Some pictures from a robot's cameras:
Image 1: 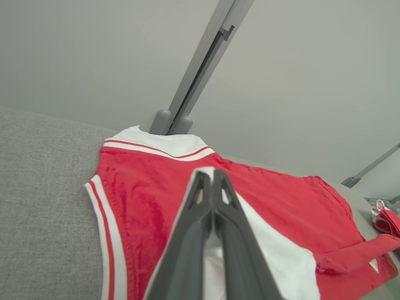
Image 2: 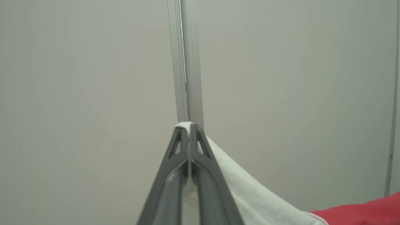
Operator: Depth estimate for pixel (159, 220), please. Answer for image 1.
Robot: Along the camera's viewing axis, pixel (159, 220) is 18.8 cm out.
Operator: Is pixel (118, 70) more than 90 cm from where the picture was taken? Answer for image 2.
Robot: No
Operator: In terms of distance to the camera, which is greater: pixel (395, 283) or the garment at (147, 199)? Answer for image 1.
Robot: Comparing pixel (395, 283) with the garment at (147, 199), the object at greater depth is pixel (395, 283).
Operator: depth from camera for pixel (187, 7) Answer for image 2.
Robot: The range from the camera to pixel (187, 7) is 47.0 cm.
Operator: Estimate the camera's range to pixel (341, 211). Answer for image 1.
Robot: The depth of pixel (341, 211) is 36.3 cm.
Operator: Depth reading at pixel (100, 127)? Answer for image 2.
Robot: Pixel (100, 127) is at a depth of 38.5 cm.
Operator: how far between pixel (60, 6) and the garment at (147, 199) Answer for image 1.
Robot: The segment joining pixel (60, 6) and the garment at (147, 199) has a length of 42.6 cm.
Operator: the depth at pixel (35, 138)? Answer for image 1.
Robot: Looking through the camera, pixel (35, 138) is about 21.9 cm away.
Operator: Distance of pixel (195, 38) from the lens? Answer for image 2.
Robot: The scene depth at pixel (195, 38) is 48.2 cm.
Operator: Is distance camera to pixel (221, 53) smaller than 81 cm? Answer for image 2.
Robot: Yes
